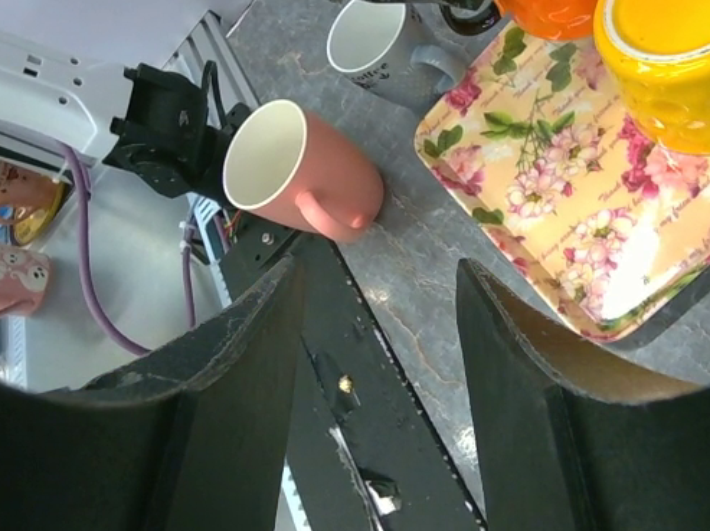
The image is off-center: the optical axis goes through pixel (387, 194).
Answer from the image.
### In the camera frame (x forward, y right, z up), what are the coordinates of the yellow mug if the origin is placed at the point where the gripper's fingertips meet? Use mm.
94, 139, 87

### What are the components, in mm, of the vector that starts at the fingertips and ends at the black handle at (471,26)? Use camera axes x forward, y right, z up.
191, 53, 122

